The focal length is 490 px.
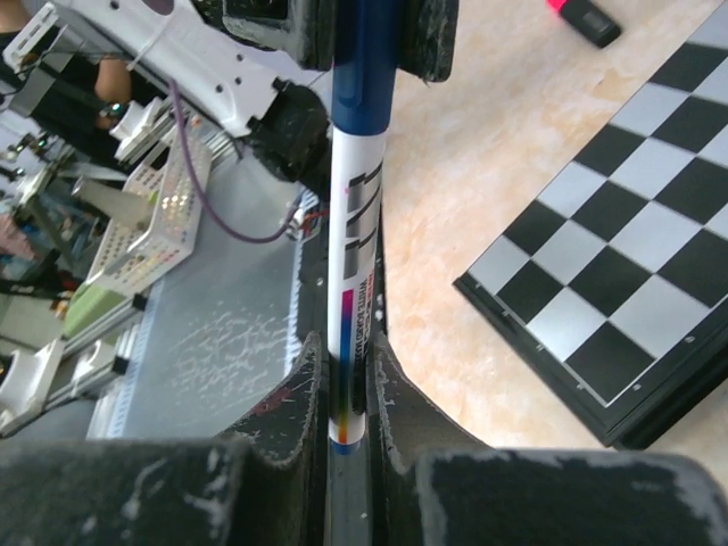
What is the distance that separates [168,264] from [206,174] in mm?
197

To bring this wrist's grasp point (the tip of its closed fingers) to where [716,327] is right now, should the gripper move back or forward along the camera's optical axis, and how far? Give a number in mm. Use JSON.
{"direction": "forward", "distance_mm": 92}

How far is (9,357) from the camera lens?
957 mm

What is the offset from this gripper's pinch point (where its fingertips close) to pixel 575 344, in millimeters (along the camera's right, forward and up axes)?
(127, 137, -20)

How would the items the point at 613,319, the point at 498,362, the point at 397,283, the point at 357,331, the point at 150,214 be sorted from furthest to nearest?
the point at 150,214, the point at 397,283, the point at 498,362, the point at 613,319, the point at 357,331

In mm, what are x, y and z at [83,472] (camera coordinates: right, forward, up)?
(-19, 33, -14)

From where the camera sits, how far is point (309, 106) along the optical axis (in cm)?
50.0

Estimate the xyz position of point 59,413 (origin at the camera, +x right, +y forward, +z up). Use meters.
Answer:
(-0.519, 0.833, -0.240)

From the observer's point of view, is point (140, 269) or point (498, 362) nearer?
point (498, 362)

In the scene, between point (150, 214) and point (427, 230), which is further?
point (150, 214)

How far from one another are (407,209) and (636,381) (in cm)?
29.9

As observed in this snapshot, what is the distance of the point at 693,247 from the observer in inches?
10.44

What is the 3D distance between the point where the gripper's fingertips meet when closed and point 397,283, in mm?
321

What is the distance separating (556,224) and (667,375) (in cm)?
12.3

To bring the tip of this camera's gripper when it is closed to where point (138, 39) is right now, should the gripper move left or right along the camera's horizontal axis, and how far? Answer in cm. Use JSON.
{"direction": "left", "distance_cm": 19.2}

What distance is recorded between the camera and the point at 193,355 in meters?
0.657

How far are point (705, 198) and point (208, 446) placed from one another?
0.318 meters

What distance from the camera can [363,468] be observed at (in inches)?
15.38

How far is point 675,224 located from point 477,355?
0.524 ft

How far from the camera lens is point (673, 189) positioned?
0.288m

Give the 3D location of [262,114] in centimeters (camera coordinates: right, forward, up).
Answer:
(-9.9, 47.8, 15.4)

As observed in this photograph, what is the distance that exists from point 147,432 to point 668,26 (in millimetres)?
715

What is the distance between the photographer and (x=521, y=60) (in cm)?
49.7

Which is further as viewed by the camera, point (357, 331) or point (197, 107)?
point (197, 107)

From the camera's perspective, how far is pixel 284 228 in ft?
2.103

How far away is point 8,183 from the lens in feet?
9.325

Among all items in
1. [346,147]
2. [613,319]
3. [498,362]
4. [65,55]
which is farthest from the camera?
[65,55]
